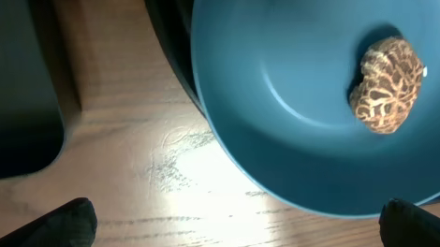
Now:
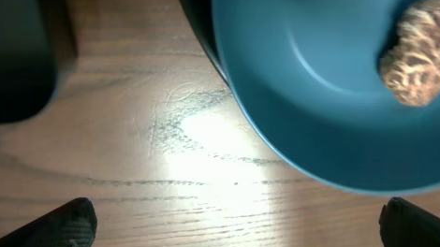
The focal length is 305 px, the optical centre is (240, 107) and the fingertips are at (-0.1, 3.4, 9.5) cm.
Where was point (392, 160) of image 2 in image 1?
[368, 185]
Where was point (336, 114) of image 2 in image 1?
[316, 146]
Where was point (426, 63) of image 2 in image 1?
[387, 96]
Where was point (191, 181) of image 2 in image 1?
[188, 216]
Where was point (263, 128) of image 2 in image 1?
[246, 165]
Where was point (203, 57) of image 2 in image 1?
[191, 103]
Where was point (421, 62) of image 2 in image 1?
[383, 95]
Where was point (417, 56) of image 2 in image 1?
[378, 91]
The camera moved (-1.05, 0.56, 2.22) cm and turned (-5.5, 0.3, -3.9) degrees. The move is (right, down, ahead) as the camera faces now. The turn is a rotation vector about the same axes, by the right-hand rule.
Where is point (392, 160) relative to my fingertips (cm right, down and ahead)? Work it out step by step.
Same point in image 1: (368, 185)
Lens distortion: small
Without the rotation = (368, 185) rotated by (5.5, -0.3, 3.9) degrees = (359, 163)
Parallax in x = 359 - 392 = -33 px
Pixels from centre = 359 - 240 = 119 px
Depth = (focal length * move right - pixels from centre * move ahead) / parallax = (305 * (-1.05) - 119 * 2.22) / (-33) = (-320.25 - 264.18) / (-33) = -584.43 / (-33) = 17.7 cm
Right of the camera = (x - centre x) * depth / focal length = (392 - 240) * 17.7 / 305 = 8.8 cm
Down from the camera = (y - centre y) * depth / focal length = (160 - 107) * 17.7 / 305 = 3.1 cm
Offset = (right, down, depth) - fingertips = (8.8, 3.1, 17.7) - (-0.1, 3.4, 9.5) = (8.9, -0.3, 8.2) cm
Between the fingers? no
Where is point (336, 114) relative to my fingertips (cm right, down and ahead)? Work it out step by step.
Same point in image 1: (316, 146)
Lens distortion: small
Without the rotation = (316, 146) rotated by (5.5, -0.3, 3.9) degrees = (312, 121)
Parallax in x = 312 - 336 = -24 px
Pixels from centre = 312 - 240 = 72 px
Depth = (focal length * move right - pixels from centre * move ahead) / parallax = (305 * (-1.05) - 72 * 2.22) / (-24) = (-320.25 - 159.84) / (-24) = -480.09 / (-24) = 20.0 cm
Right of the camera = (x - centre x) * depth / focal length = (336 - 240) * 20.0 / 305 = 6.3 cm
Down from the camera = (y - centre y) * depth / focal length = (114 - 107) * 20.0 / 305 = 0.5 cm
Offset = (right, down, depth) - fingertips = (6.3, 0.5, 20.0) - (-0.1, 3.4, 9.5) = (6.4, -2.9, 10.5) cm
Between the fingers? no
